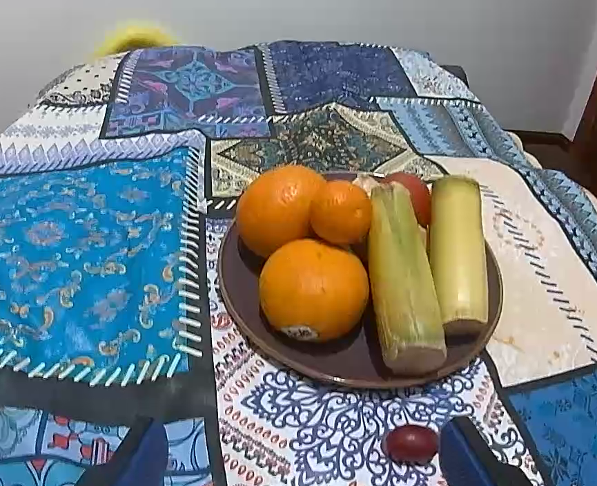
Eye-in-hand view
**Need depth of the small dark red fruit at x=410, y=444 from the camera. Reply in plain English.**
I'd estimate 19 cm.

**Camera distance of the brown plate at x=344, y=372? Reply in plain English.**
The brown plate at x=344, y=372 sits about 22 cm away.

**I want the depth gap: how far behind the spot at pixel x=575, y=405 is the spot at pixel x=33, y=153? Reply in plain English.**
By about 18 cm.

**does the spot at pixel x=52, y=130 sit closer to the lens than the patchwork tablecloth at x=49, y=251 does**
No

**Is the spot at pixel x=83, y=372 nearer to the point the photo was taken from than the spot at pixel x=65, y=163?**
Yes

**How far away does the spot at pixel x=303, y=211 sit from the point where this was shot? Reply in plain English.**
Around 26 cm.

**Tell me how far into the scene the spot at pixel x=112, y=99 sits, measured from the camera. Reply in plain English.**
Around 46 cm.

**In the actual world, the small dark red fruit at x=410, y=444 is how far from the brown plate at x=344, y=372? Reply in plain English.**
I get 5 cm.

